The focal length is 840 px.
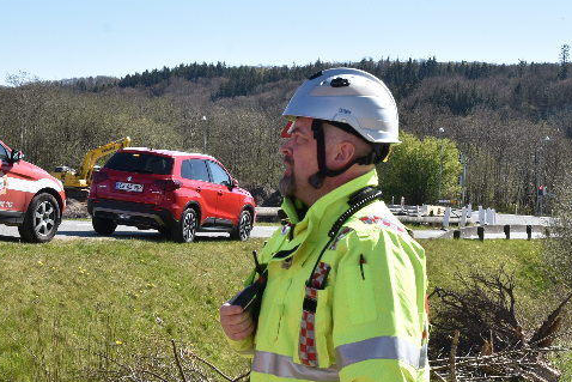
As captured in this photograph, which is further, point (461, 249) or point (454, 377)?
point (461, 249)

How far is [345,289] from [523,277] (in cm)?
2525

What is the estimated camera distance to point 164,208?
54.6 feet

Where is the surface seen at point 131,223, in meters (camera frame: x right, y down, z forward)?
(-3.14, 0.66, 16.92)

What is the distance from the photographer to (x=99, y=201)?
16.9m

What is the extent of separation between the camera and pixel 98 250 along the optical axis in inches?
576

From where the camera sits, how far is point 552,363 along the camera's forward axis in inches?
408

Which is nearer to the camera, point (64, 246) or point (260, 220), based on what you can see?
point (64, 246)

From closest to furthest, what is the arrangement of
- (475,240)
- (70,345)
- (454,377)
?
1. (454,377)
2. (70,345)
3. (475,240)

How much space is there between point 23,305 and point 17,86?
5164 cm

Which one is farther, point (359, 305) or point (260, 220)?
point (260, 220)

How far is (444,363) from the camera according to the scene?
8543 mm

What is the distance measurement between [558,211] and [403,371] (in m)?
25.9

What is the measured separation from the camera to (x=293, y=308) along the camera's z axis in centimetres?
243

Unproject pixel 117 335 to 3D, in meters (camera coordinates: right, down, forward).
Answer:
(-2.34, 2.01, 11.59)

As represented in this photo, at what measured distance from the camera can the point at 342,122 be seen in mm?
2612

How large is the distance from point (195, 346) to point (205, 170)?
6103 mm

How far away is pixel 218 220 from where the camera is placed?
1829 centimetres

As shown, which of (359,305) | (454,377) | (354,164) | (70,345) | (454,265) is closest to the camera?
(359,305)

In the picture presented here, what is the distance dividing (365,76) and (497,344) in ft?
27.7

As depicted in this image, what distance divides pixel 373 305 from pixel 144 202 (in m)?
14.8

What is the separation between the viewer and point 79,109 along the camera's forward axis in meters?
59.0

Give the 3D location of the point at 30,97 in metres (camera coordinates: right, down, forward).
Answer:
(-17.44, -6.37, 57.17)
